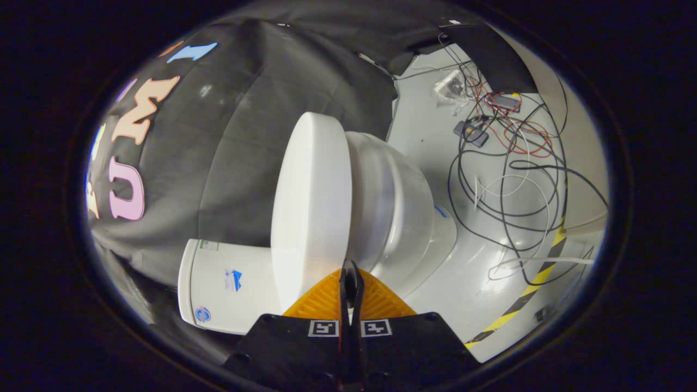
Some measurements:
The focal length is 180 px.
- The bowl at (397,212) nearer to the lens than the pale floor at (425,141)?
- Yes.
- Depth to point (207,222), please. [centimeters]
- 52.9 centimetres.
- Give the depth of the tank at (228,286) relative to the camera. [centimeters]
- 32.2 centimetres.
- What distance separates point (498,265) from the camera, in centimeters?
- 32.7 centimetres.
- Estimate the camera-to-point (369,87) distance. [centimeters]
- 70.1 centimetres.
